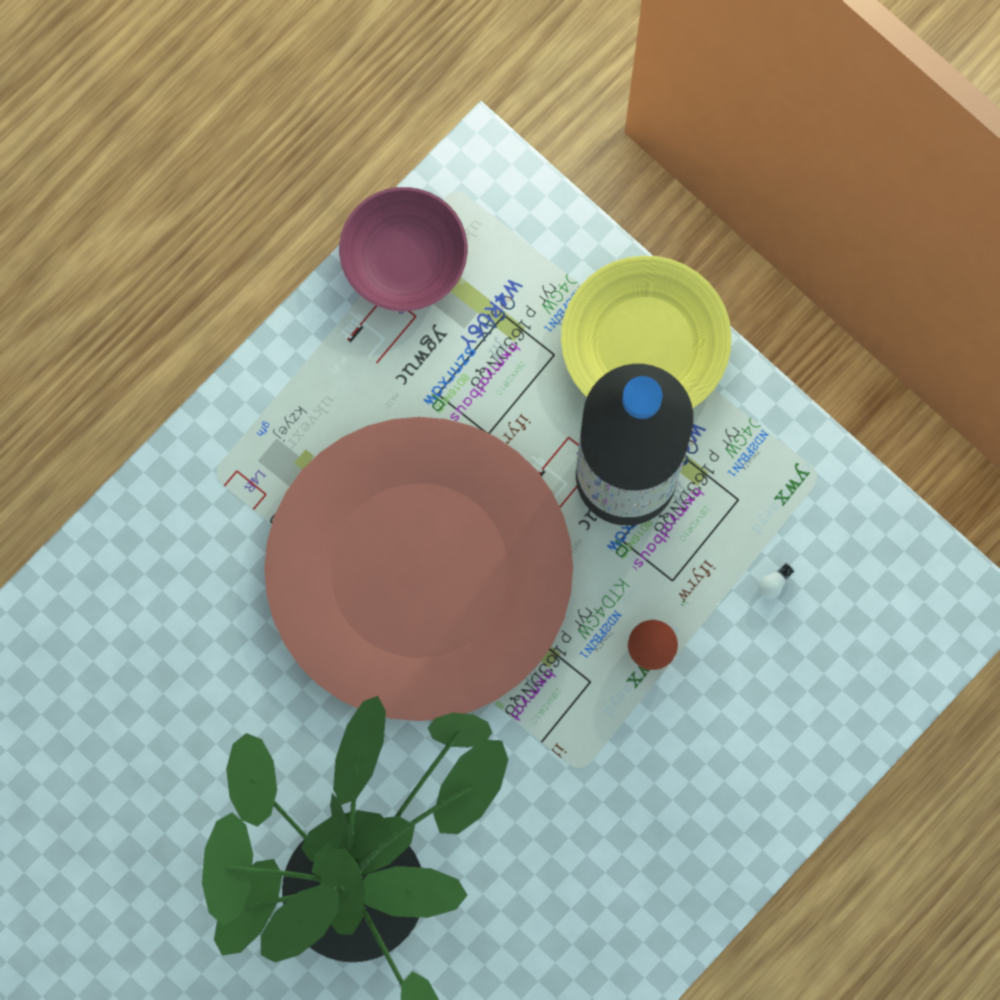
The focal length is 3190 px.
the bulb near 775,582 or pixel 201,342 farther away: pixel 201,342
measured distance the ball near 652,644 to pixel 467,840 (m): 0.2
depth of the plate near 419,568 (m): 2.7
closer to camera (pixel 54,297 vs the ball near 652,644): ball near 652,644
